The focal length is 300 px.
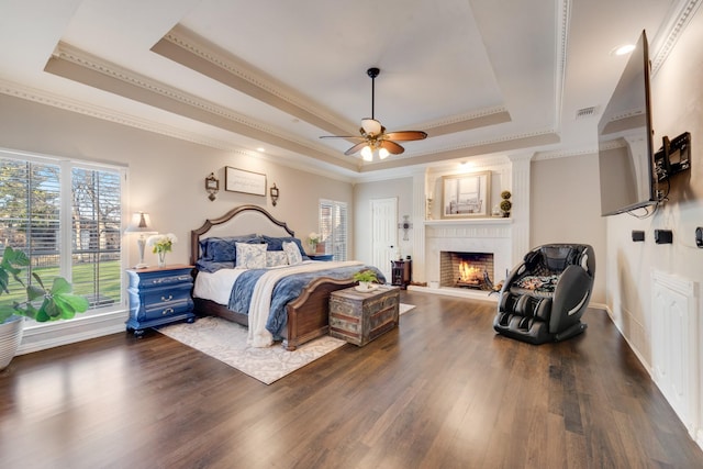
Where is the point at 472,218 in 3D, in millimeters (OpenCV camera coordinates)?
(2483, -337, 6094)

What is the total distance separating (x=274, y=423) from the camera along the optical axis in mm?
2004

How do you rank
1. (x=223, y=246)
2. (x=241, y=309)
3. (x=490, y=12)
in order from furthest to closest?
(x=223, y=246) → (x=241, y=309) → (x=490, y=12)

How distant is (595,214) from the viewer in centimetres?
505

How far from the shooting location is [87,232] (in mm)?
3559

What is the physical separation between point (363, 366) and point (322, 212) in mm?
4545

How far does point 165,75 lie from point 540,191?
238 inches

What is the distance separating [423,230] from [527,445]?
199 inches

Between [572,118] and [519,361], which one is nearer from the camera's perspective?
[519,361]

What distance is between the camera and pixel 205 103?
4.00 metres

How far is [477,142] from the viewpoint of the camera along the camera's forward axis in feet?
17.8

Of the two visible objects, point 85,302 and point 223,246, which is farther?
point 223,246

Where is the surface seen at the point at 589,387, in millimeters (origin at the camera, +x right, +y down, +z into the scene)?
(1985, 1274, 2486)

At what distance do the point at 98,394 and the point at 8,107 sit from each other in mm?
3053

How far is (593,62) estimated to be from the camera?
8.83ft

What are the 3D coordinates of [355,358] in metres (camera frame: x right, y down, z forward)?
(0.04, 1.26, 3.03)

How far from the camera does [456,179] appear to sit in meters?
6.35

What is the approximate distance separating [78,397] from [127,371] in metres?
0.42

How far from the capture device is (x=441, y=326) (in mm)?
4066

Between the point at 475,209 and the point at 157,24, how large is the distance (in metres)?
5.63

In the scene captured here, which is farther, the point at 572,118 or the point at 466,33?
the point at 572,118

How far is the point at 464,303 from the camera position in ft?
17.7

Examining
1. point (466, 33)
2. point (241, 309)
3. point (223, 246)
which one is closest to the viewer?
point (466, 33)
